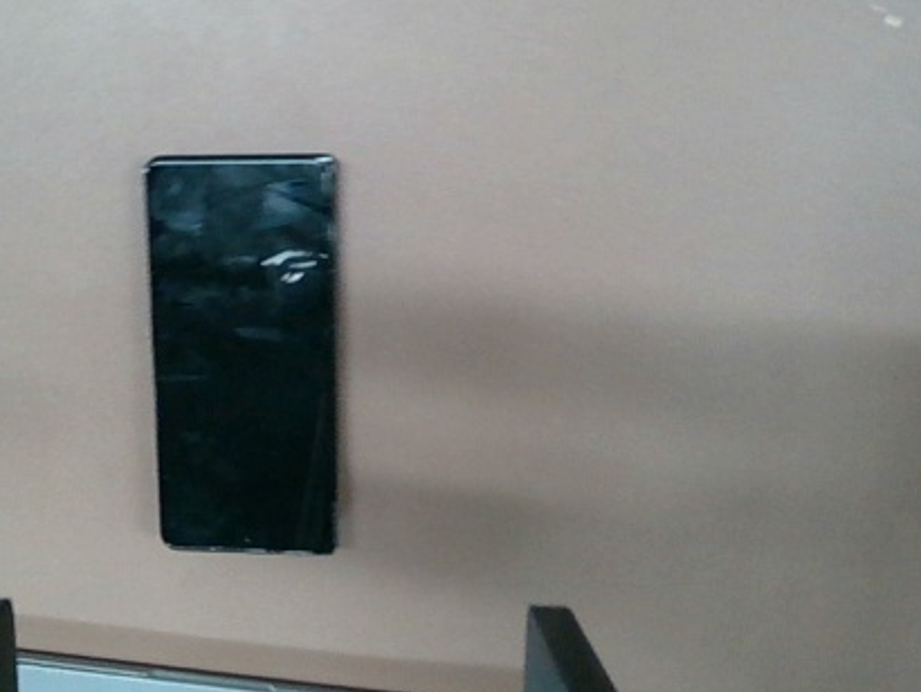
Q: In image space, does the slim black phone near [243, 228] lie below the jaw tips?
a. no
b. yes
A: a
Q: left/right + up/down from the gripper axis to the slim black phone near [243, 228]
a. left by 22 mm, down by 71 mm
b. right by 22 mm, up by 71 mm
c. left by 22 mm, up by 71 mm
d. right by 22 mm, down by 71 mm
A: c
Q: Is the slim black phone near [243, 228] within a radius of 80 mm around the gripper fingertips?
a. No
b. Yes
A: a
